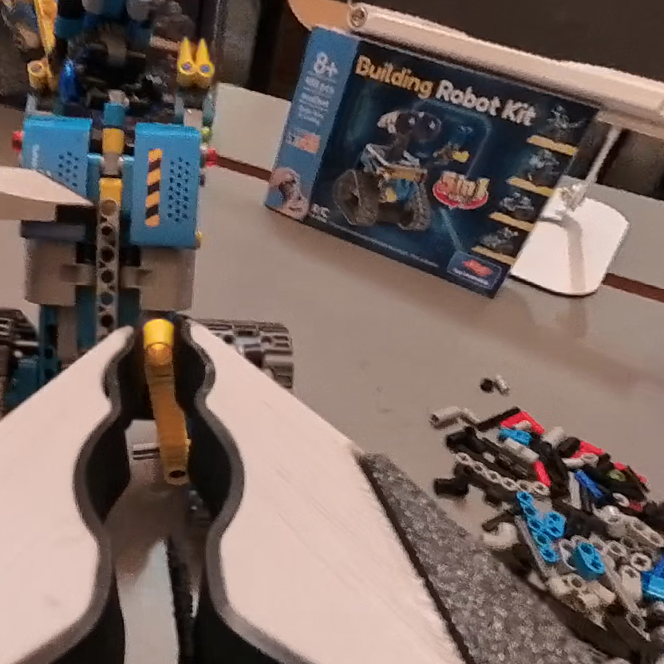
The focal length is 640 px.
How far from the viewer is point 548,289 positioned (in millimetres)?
513

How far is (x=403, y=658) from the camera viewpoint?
6.8cm

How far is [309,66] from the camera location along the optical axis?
47.7cm

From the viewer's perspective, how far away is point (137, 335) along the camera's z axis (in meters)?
0.126
